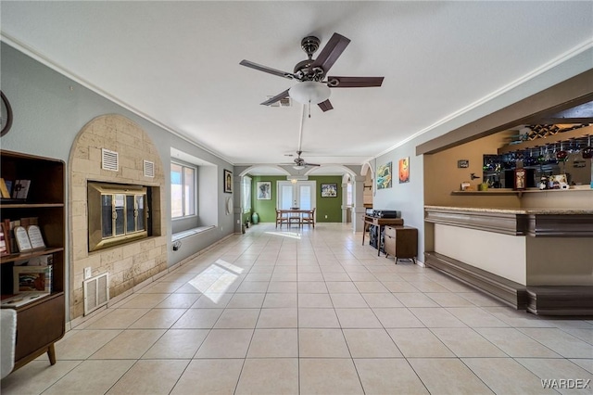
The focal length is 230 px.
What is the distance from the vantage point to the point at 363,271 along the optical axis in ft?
13.0

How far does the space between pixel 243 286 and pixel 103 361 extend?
1.66m

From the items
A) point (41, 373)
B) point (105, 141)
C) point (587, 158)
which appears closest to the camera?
point (41, 373)

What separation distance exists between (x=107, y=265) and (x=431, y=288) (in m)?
4.05

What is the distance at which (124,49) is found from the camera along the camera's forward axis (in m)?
1.82

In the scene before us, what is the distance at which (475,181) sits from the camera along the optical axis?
4.20m

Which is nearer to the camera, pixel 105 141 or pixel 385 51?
pixel 385 51

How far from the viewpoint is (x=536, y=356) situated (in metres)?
1.82

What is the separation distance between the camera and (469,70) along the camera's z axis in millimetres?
2141

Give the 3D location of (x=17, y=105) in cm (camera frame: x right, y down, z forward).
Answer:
(-215, -71, 180)

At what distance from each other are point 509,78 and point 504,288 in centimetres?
222

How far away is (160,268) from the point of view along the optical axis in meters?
3.67

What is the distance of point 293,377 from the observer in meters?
1.62

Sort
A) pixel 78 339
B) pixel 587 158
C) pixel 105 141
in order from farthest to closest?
pixel 587 158 > pixel 105 141 > pixel 78 339

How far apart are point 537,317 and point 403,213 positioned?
2.74 meters

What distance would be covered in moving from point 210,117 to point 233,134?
3.13 feet

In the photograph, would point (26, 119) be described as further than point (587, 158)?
No

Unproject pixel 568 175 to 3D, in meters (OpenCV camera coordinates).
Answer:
(4.44, -0.36, 3.80)

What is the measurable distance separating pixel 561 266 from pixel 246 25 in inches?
153

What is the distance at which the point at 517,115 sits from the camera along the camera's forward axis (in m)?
2.38

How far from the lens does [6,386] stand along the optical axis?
61.2 inches

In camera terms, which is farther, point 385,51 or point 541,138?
point 541,138

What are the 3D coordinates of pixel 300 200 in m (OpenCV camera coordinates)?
(0.20, 0.15, 11.10)
